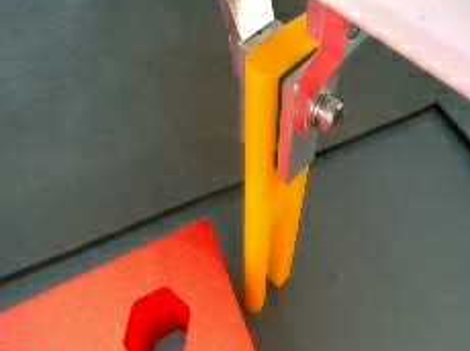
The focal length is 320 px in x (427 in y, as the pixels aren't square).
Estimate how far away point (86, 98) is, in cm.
23.0
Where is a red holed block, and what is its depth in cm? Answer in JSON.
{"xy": [99, 331], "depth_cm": 17.0}
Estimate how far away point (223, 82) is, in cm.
25.9
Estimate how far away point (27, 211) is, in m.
0.23
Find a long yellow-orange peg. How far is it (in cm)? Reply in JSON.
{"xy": [272, 207], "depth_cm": 17.0}
